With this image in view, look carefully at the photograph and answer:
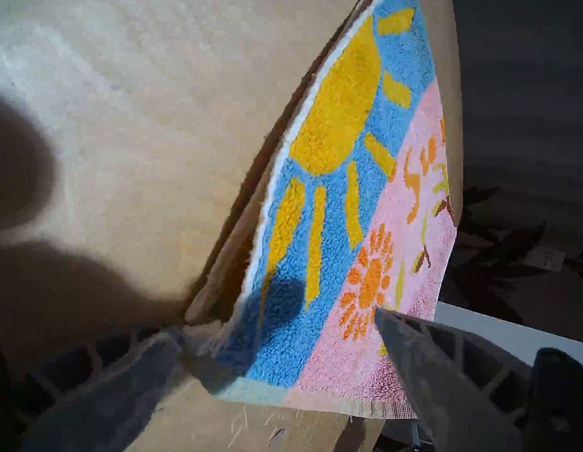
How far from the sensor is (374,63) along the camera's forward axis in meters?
0.176

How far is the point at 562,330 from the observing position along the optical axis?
91.5cm

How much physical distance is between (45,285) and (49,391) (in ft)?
0.100

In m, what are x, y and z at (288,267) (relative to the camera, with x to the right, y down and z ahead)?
(-0.001, 0.019, 0.144)

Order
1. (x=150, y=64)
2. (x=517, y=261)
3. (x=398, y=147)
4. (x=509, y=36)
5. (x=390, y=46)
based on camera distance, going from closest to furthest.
(x=150, y=64) < (x=390, y=46) < (x=398, y=147) < (x=509, y=36) < (x=517, y=261)

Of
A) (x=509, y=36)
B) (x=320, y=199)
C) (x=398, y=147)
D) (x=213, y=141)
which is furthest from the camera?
(x=509, y=36)

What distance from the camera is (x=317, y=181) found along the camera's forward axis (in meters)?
0.150

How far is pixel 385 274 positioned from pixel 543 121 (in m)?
0.999

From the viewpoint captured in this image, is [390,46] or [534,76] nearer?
[390,46]

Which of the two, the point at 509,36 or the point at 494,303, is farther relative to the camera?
the point at 494,303

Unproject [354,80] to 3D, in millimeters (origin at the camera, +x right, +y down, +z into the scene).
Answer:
(35, -79, 163)

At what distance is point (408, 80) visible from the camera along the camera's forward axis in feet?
0.735

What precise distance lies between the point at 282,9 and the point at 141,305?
0.130m

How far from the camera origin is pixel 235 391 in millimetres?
140

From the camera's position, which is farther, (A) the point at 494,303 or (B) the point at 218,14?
(A) the point at 494,303

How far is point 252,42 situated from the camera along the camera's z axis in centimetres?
11.3

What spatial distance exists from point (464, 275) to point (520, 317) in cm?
24.2

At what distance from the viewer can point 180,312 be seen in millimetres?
112

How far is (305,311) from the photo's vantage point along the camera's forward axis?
0.166 metres

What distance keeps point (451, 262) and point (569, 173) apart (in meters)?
0.523

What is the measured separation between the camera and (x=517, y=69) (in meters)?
0.784

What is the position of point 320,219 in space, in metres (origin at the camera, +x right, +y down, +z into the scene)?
(0.015, -0.004, 0.159)

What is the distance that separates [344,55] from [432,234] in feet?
0.961
